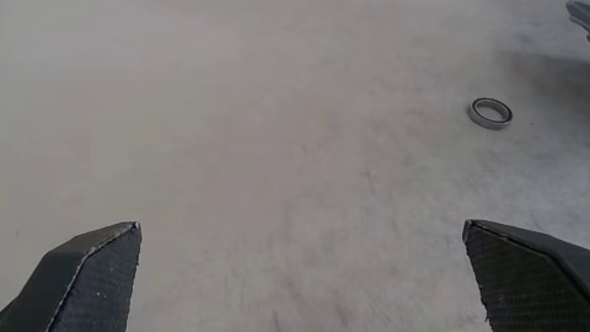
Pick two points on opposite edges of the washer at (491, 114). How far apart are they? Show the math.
True size ≈ 1.8 cm
Edges: (473, 102), (507, 124)
Size in the image = √((507 - 473)² + (124 - 102)²) = 40 px
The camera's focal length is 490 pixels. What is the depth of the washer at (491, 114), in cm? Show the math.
Depth = focal length · true size / size in the image = 490 · 1.8 / 40 = 22.1 cm
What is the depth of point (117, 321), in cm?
8.7
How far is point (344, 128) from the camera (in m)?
0.207
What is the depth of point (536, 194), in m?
0.189
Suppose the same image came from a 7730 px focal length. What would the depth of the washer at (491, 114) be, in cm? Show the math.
Depth = focal length · true size / size in the image = 7730 · 1.8 / 40 = 347.9 cm
